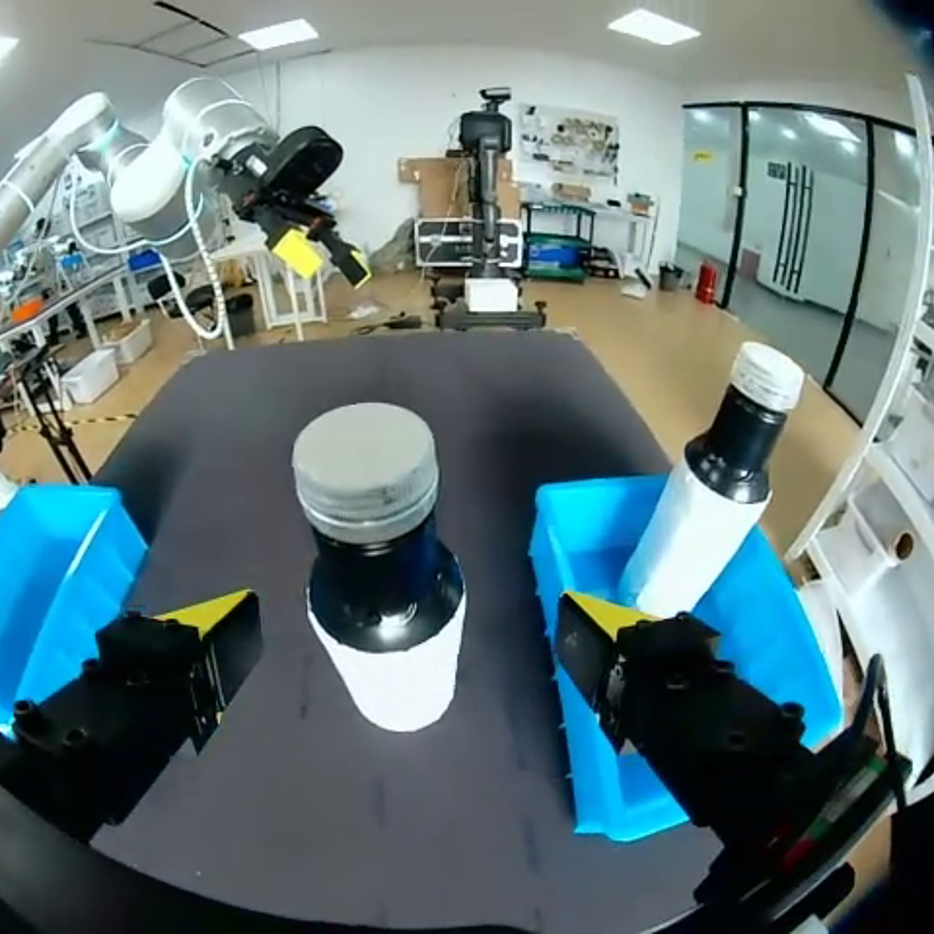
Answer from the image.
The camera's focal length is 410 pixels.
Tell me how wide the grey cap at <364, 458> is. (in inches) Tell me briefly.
Best guess: 1.5 inches.
